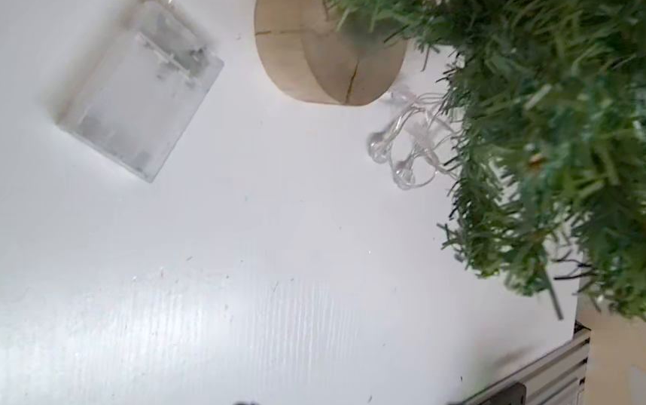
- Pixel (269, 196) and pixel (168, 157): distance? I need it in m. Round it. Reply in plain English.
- roughly 0.09 m
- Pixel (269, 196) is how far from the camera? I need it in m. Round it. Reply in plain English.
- I'd say 0.35 m.
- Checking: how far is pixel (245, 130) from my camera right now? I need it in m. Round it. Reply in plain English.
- Its depth is about 0.33 m.
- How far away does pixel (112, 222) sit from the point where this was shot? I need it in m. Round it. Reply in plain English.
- 0.29 m or so.
